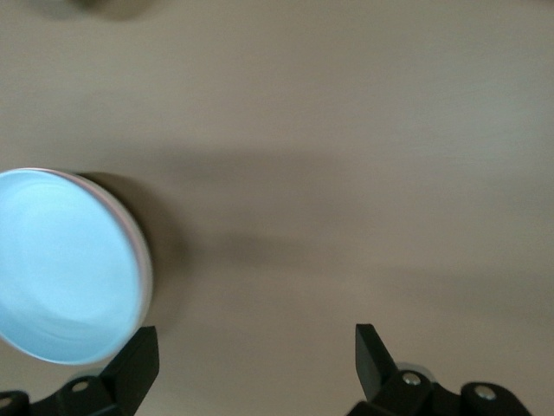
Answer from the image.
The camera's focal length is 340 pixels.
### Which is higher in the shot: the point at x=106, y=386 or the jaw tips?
In the shot, the jaw tips appear higher than the point at x=106, y=386.

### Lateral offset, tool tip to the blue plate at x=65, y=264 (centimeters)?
Looks like 21.0 centimeters to the left.

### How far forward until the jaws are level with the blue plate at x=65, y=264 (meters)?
Roughly 0.182 meters ahead of the tips.

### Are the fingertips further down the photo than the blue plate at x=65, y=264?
Yes.

